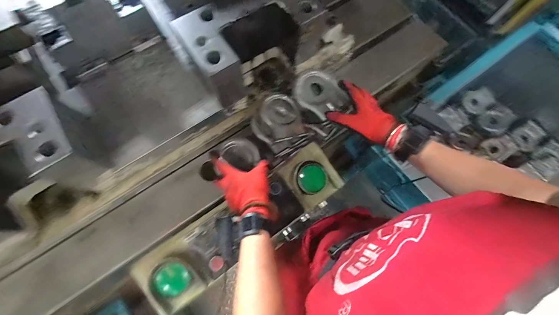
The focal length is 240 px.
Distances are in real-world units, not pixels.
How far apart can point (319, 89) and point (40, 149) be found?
19.23 inches

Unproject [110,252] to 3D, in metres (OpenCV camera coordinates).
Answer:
(-0.367, 0.207, 0.522)

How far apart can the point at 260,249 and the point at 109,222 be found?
386mm

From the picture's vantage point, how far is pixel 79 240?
50.8cm

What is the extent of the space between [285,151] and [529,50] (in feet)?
2.724

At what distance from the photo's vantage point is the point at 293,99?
552 millimetres

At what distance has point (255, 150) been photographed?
50.2 cm

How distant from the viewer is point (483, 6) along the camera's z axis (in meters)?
1.041

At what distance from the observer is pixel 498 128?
0.919 m

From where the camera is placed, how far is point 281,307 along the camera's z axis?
0.315 metres

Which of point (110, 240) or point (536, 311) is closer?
point (536, 311)

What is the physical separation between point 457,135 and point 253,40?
943 mm

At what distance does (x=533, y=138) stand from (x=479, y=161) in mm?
808

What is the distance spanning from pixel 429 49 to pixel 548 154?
58.3 centimetres

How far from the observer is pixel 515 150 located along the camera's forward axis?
90.0cm

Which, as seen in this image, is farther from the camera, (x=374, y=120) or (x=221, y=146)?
(x=221, y=146)

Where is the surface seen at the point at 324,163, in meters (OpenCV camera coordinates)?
(0.113, 0.015, 0.599)

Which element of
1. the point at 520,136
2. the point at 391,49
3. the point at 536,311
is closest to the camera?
the point at 536,311

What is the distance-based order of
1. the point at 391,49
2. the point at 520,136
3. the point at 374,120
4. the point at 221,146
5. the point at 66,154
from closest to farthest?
1. the point at 66,154
2. the point at 374,120
3. the point at 221,146
4. the point at 391,49
5. the point at 520,136

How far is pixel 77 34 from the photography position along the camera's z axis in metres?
0.426

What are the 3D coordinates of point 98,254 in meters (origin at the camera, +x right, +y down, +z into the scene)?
(-0.388, 0.208, 0.517)

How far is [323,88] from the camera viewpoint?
53.4 centimetres

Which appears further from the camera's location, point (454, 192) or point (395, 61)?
point (395, 61)
